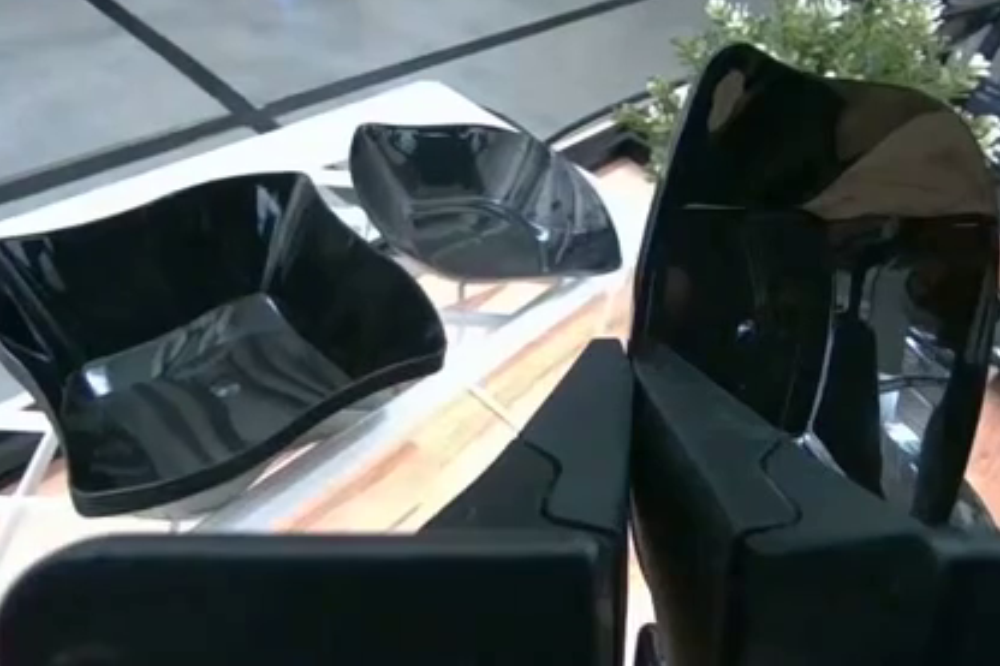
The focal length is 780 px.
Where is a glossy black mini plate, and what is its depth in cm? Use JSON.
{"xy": [198, 320], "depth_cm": 22.4}
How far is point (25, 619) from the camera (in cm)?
3.6
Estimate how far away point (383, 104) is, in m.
0.35
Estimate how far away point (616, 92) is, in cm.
257.6
